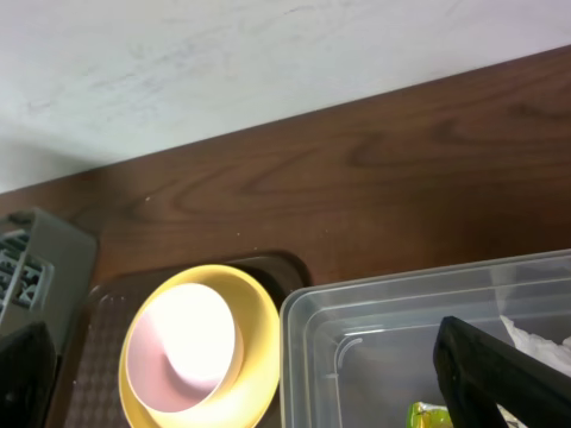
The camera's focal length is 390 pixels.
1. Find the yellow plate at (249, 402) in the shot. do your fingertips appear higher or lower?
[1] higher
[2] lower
1
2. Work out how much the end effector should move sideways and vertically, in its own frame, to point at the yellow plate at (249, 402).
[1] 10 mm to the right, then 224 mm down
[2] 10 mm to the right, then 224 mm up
1
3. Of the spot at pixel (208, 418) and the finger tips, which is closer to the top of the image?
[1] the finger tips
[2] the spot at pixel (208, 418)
1
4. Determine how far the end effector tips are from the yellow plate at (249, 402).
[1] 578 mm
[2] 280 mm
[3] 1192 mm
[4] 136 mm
2
